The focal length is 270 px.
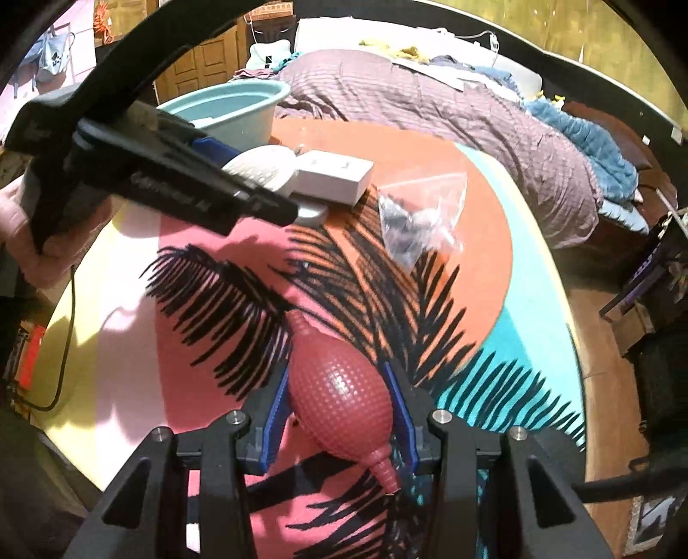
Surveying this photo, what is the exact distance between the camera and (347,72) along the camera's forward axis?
20.37 inches

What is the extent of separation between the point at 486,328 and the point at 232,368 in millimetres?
198

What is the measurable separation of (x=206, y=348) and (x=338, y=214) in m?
0.173

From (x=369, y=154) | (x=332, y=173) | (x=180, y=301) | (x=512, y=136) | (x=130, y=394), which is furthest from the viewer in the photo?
(x=512, y=136)

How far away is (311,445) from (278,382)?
0.075 m

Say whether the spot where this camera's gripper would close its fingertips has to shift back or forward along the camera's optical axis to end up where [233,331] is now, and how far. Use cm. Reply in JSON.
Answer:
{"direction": "forward", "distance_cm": 5.2}

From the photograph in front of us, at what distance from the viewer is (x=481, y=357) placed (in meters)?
0.178

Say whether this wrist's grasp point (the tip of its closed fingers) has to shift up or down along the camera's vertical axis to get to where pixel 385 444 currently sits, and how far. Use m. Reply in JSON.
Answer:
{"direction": "down", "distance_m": 0.019}

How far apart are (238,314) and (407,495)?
0.173 m

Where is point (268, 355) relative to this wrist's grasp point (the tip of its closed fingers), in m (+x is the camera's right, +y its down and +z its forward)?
(-0.050, 0.004, 0.044)

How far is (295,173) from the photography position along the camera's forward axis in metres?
0.160

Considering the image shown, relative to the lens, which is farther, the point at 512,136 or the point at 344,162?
the point at 512,136

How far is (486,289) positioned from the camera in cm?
21.5

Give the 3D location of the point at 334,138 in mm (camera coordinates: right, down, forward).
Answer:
(-8, -247, 359)

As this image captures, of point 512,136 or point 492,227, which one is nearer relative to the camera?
point 492,227

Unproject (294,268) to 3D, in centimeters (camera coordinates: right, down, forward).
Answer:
(-3.7, -2.3, 21.5)

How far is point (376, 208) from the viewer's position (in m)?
0.264

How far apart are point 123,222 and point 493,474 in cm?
40.6

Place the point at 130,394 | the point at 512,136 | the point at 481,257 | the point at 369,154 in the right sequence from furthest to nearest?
the point at 512,136
the point at 369,154
the point at 481,257
the point at 130,394

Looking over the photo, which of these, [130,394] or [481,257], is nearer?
[130,394]

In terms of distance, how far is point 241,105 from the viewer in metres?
0.329

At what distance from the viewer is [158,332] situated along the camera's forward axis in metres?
0.175

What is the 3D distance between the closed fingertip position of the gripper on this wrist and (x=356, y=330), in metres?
0.060

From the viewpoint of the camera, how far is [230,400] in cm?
15.4

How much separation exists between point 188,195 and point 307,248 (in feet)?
0.484

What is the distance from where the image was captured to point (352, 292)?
0.671 ft

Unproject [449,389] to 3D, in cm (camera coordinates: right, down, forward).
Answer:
(7.7, 6.5, 16.6)
